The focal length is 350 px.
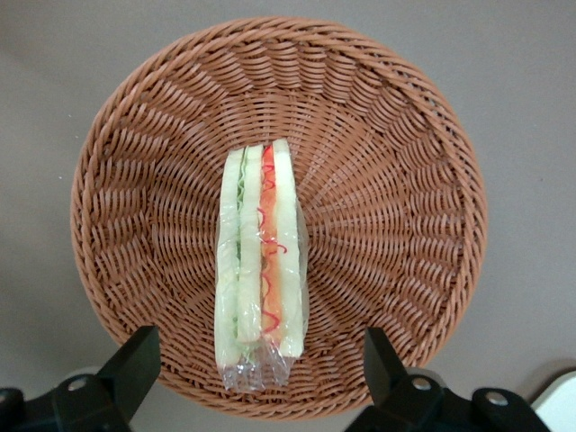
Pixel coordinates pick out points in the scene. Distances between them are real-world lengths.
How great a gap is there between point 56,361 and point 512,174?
44.3cm

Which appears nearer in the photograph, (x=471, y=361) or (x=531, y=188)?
(x=531, y=188)

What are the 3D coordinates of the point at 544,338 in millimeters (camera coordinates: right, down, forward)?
(230, 107, 315)

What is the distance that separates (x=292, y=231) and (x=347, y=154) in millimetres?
93

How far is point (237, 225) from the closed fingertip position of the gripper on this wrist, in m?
0.077

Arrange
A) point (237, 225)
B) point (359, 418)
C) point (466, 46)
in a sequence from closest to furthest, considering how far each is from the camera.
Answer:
point (359, 418) → point (237, 225) → point (466, 46)

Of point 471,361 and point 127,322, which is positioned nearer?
point 127,322

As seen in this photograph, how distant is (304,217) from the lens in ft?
0.910

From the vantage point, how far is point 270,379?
184 mm

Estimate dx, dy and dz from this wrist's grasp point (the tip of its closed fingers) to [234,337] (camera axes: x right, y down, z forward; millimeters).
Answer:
(-17, 10, 21)

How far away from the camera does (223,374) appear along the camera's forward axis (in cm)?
18.0

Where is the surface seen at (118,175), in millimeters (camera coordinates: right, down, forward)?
(-127, -34, 256)

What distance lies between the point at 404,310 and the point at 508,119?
17.5 centimetres

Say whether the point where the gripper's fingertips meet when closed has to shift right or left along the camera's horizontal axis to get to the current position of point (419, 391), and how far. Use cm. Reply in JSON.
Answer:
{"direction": "right", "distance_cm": 4.9}

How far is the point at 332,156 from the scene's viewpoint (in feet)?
0.886

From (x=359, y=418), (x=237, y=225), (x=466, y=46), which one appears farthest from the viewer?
(x=466, y=46)

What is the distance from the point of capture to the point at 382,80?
0.225 metres

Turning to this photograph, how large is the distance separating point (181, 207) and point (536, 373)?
354 millimetres

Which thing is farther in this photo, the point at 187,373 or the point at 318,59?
the point at 187,373

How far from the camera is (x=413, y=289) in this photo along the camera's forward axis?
0.277 m

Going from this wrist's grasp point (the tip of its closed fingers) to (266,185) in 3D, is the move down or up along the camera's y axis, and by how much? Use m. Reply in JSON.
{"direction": "up", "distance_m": 0.075}

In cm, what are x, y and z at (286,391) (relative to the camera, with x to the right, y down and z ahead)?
(-0.3, 13.9, 28.3)

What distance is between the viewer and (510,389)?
0.326m

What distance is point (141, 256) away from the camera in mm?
291

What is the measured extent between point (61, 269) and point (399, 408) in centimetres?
32.1

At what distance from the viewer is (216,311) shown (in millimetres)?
194

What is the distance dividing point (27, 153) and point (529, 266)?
0.440 metres
